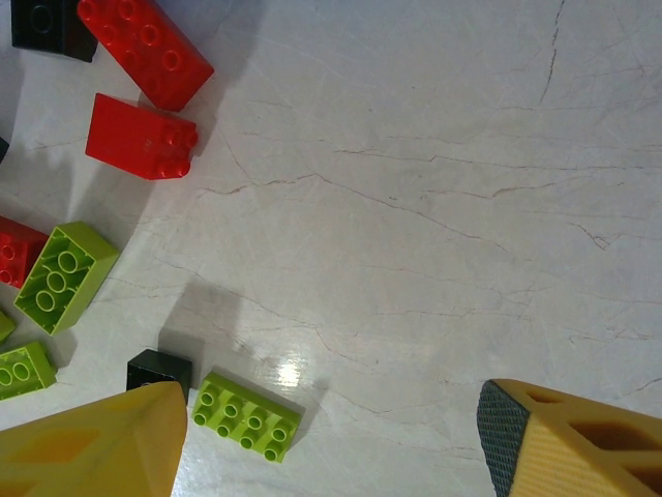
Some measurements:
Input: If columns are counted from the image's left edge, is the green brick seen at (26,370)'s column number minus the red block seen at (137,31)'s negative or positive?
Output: Negative.
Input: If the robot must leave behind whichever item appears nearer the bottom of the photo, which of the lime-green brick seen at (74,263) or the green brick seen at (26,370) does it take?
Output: The lime-green brick.
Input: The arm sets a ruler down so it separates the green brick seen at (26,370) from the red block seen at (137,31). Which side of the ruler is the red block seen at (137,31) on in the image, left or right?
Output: Right.
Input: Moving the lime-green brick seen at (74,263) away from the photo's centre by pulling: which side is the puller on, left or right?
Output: Left.
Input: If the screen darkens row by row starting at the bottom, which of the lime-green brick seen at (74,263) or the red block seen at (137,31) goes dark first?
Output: The lime-green brick.
